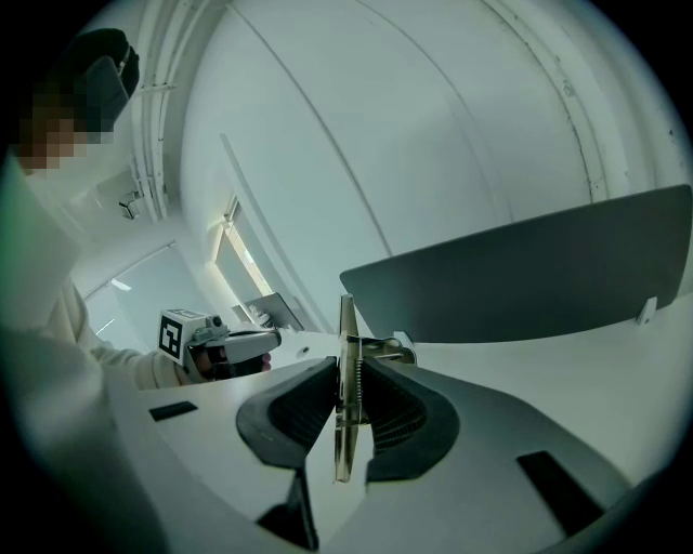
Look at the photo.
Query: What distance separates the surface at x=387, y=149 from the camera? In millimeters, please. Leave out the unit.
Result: 325
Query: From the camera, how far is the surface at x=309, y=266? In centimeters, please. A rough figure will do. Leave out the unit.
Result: 68
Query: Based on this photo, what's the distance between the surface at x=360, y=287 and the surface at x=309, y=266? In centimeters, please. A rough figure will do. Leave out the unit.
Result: 33
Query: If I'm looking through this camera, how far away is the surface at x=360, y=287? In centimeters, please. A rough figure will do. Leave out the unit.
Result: 41
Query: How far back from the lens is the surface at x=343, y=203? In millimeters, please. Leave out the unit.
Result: 456
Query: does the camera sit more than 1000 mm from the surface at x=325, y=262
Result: No
